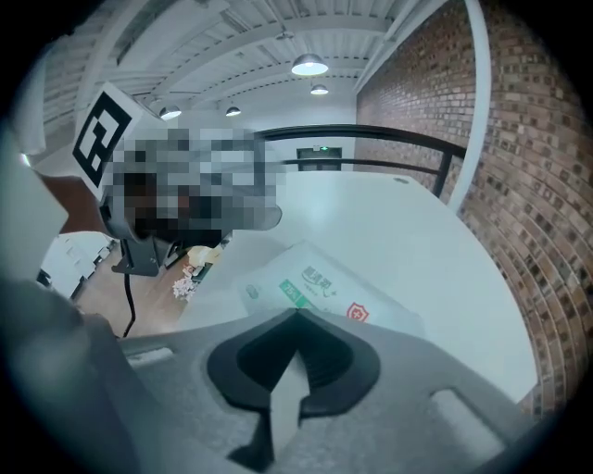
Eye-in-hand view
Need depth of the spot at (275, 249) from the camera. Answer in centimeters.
Depth: 25.8 cm.

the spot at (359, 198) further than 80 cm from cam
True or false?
false

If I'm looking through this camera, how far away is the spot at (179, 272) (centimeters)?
It's about 114.0 cm away.

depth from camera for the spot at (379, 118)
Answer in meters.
Its depth is about 2.118 m.

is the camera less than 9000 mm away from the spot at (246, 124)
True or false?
true

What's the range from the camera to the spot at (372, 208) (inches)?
That's 13.3 in.

